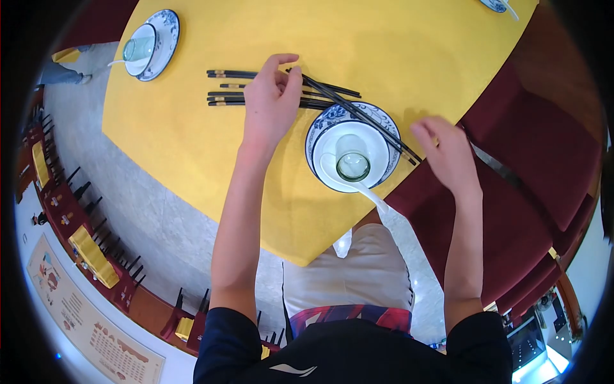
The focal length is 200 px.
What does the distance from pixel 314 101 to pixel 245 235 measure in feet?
0.758

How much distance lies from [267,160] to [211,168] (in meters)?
0.191

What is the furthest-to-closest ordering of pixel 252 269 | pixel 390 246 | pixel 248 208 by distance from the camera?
pixel 390 246
pixel 252 269
pixel 248 208

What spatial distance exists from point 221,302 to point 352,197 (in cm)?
30.9

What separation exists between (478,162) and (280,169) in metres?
0.681

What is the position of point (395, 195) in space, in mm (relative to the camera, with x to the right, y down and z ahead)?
(331, -3, 786)

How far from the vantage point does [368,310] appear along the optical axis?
0.421 meters

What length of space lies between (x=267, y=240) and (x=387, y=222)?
1.134m

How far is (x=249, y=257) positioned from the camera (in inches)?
10.97

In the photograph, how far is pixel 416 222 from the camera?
732 millimetres

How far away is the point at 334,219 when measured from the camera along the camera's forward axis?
16.79 inches

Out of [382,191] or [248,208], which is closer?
[248,208]

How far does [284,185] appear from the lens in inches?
15.13

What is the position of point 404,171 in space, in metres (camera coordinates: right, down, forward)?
(0.171, -0.049, 0.359)

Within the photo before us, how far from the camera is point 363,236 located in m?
0.627

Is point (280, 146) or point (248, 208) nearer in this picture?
point (248, 208)

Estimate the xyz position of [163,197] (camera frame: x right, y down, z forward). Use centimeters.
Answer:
(-133.8, 1.0, 132.2)

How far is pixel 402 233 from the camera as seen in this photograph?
1.461 meters

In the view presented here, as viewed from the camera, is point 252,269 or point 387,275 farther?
point 387,275

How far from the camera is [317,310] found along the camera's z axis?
444 millimetres

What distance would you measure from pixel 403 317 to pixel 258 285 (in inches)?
76.38

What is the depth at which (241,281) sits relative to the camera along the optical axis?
276 millimetres

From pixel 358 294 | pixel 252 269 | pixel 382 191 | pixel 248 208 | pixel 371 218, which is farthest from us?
pixel 371 218
